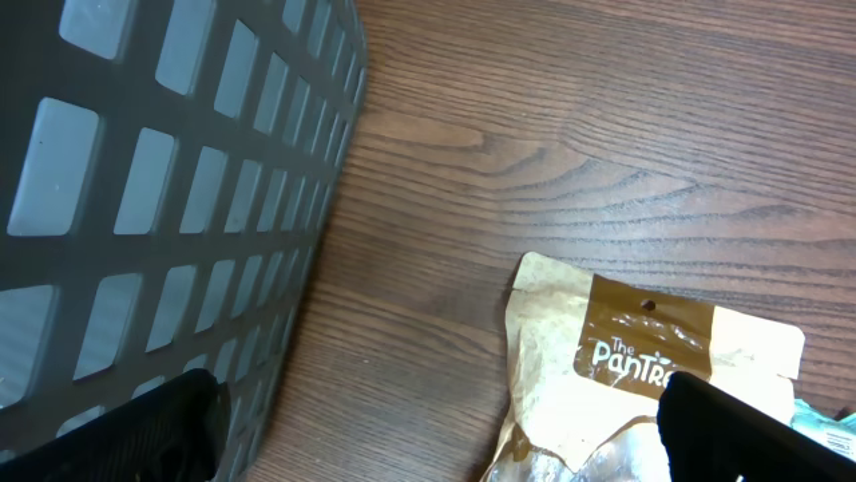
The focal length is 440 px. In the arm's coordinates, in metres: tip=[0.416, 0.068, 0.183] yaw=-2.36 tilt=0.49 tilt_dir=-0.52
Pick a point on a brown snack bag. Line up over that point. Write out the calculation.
Brown snack bag: pixel (605, 335)
Spot straight below the gripper: (468, 300)
Offset right in the image ≈ 0.078 m
Offset up in the image ≈ -0.015 m
Image right, in the arm's axes = (cos(yaw), sin(yaw)) = (cos(-2.36), sin(-2.36)) = (-0.710, -0.704)
Image up, in the arm's axes = (-sin(yaw), cos(yaw)) = (0.704, -0.710)
Move = offset right · image right + offset up · image up = 0.078 · (-0.710, -0.704) + (-0.015) · (0.704, -0.710) = (-0.066, -0.044) m
Target = tip + move = (0.416, 0.068) + (-0.066, -0.044) = (0.350, 0.024) m
Length of the move = √((-0.066)² + (-0.044)²) = 0.079 m
Lined up before the move (within 0.02 m)? 0.079 ≥ 0.02, so no
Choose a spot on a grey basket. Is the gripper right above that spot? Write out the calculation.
Grey basket: pixel (182, 101)
Spot straight below the gripper: (468, 300)
Offset right in the image ≈ -0.066 m
Offset up in the image ≈ 0.070 m
Image right, in the arm's axes = (cos(yaw), sin(yaw)) = (cos(-2.36), sin(-2.36)) = (-0.710, -0.704)
Image up, in the arm's axes = (-sin(yaw), cos(yaw)) = (0.704, -0.710)
Move = offset right · image right + offset up · image up = -0.066 · (-0.710, -0.704) + 0.070 · (0.704, -0.710) = (0.096, -0.003) m
Target = tip + move = (0.416, 0.068) + (0.096, -0.003) = (0.512, 0.065) m
Length of the move = √(0.096² + (-0.003)²) = 0.096 m
Lined up (within 0.02 m)? 0.096 ≥ 0.02, so no
